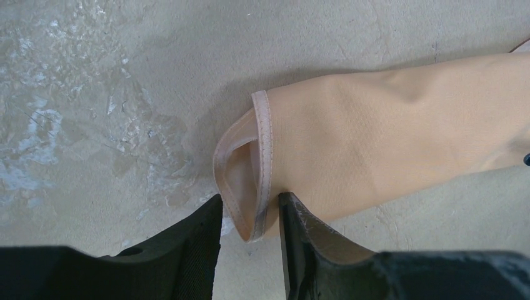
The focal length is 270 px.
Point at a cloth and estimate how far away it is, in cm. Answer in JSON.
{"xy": [350, 140], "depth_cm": 14.6}
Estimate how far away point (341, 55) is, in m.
0.160
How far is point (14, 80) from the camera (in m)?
0.126
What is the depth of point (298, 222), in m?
0.100
